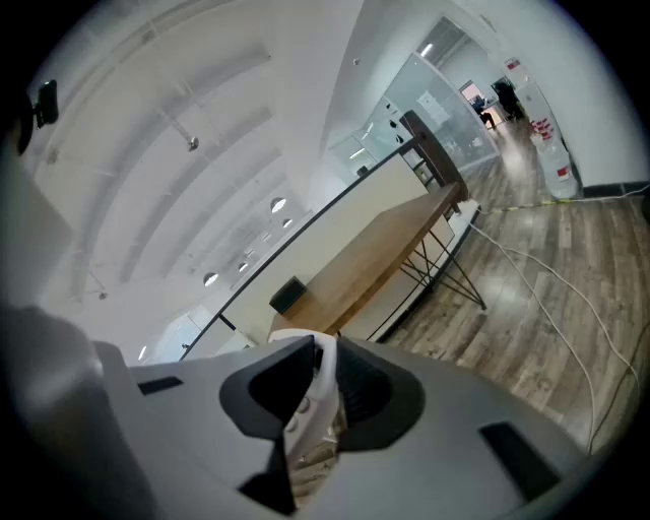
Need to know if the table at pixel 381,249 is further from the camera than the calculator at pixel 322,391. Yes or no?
yes
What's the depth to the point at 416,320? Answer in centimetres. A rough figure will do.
97 centimetres
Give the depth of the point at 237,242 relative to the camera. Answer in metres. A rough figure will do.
4.17 metres
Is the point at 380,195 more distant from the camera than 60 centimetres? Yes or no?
yes
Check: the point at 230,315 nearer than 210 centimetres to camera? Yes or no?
yes
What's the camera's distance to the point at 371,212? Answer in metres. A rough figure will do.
0.99 metres
